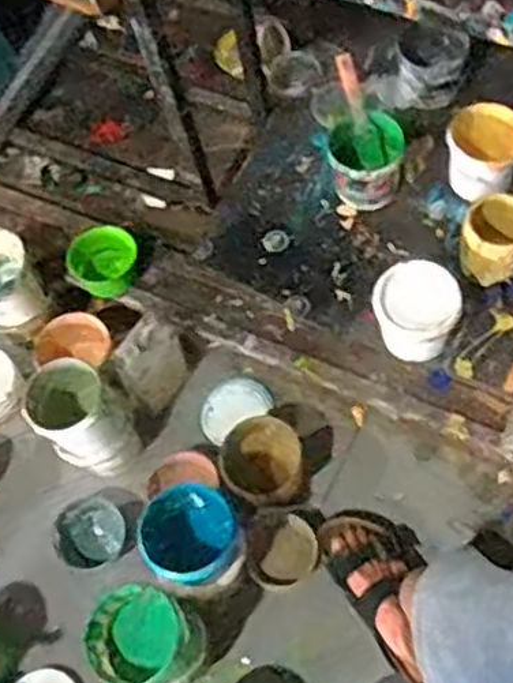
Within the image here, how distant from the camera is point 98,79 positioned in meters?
1.678

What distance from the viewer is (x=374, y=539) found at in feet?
4.398

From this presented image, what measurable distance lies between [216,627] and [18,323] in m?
0.621

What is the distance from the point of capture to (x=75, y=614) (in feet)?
4.775

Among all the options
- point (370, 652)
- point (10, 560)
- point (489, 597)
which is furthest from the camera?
point (10, 560)

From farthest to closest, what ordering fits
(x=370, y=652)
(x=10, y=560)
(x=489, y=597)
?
(x=10, y=560) > (x=370, y=652) > (x=489, y=597)

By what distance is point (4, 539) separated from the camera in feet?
4.787

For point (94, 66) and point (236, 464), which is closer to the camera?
point (236, 464)

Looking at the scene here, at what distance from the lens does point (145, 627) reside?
120.9 cm

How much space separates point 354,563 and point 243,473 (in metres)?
0.218

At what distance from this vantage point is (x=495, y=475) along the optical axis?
1375 millimetres

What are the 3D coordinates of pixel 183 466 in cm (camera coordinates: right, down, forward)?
(-11.1, 19.3, 137.4)

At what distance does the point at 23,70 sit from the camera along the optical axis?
62.72 inches

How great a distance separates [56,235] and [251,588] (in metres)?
0.758

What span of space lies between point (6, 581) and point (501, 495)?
796mm

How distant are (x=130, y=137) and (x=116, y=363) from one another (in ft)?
1.594

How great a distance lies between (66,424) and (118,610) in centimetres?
33.0

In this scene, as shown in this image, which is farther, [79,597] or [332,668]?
[79,597]

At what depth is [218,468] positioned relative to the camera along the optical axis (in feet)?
4.517

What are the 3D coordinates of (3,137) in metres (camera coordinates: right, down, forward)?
(-0.452, -0.368, 1.591)

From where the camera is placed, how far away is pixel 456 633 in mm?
715

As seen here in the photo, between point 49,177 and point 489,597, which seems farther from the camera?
point 49,177

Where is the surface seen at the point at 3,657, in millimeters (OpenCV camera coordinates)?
(-379, 476, 1382)
